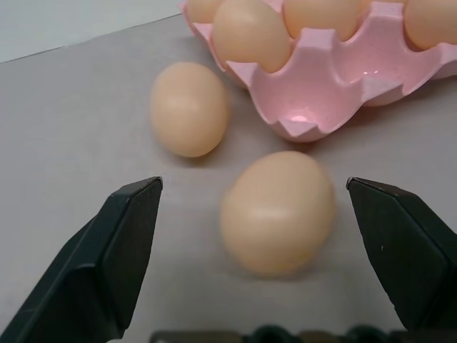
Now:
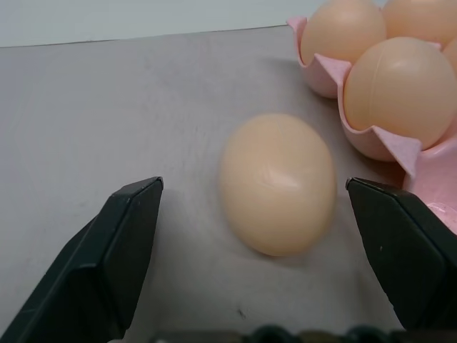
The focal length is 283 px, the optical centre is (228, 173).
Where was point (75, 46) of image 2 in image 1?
[26, 62]
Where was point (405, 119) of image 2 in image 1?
[251, 52]
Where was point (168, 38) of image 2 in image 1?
[99, 41]
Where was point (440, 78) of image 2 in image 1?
[268, 19]
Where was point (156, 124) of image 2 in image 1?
[94, 103]
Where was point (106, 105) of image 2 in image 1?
[56, 98]
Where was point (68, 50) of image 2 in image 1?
[22, 66]
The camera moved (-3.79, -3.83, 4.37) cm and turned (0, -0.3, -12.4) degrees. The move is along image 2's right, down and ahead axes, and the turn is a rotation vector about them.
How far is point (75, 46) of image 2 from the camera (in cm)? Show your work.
In image 1: (26, 62)
Lens distortion: small
Without the rotation = (26, 62) rotated by (0, 0.3, 12.4) degrees = (57, 22)
Shift in y = 22 - 46 = -24 px
Pixels from centre = 22 - 173 = -151 px
Depth = (focal length × move down - pixels from centre × move ahead) / shift = (283 × (-3.83) - (-151) × 4.37) / (-24) = (-1083.89 - (-659.87)) / (-24) = -424.02 / (-24) = 17.7 cm
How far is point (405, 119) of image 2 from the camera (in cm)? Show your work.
In image 1: (251, 52)
Lens distortion: small
Without the rotation = (251, 52) rotated by (0, 0.3, 12.4) degrees = (278, 60)
Shift in x = 278 - 405 = -127 px
Pixels from centre = 278 - 228 = 50 px
Depth = (focal length × move right - pixels from centre × move ahead) / shift = (283 × (-3.79) - 50 × 4.37) / (-127) = (-1072.57 - 218.5) / (-127) = -1291.07 / (-127) = 10.2 cm
